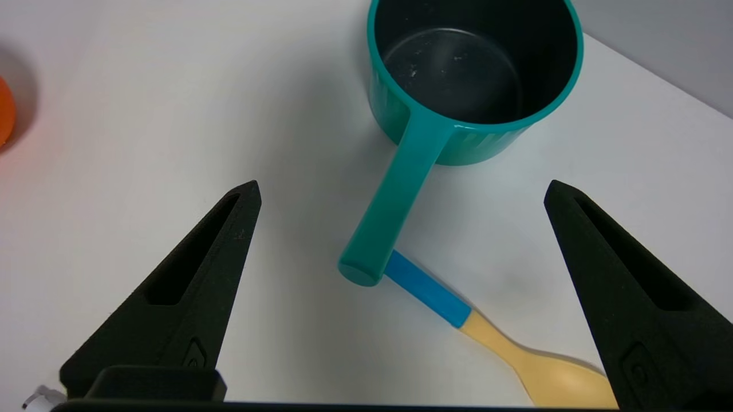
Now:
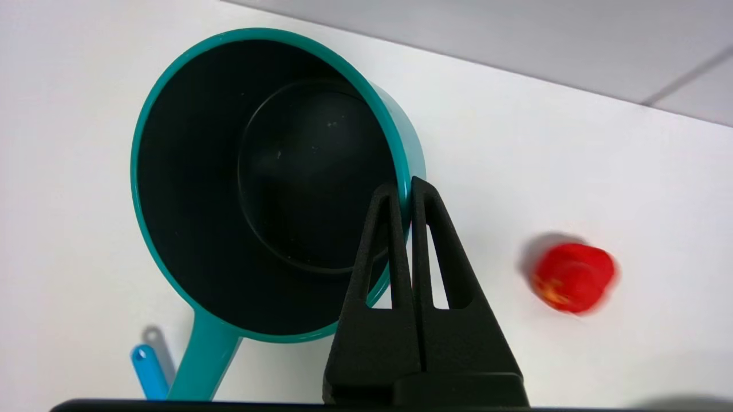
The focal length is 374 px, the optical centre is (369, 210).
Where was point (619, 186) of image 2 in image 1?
out of view
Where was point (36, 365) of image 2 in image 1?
hidden
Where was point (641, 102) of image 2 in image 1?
out of view
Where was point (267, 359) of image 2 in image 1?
[471, 397]
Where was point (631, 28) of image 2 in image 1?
out of view
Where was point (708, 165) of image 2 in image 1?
out of view
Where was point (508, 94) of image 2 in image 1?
out of view
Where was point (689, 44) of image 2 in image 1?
out of view
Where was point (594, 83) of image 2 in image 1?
out of view
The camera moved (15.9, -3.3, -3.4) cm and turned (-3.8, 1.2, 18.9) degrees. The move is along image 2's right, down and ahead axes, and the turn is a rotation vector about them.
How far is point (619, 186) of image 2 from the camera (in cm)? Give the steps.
Same point in image 1: out of view, so can't triangulate
Estimated depth ≈ 29.1 cm
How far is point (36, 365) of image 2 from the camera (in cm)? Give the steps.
Same point in image 1: hidden, so can't triangulate
Estimated depth ≈ 25.9 cm
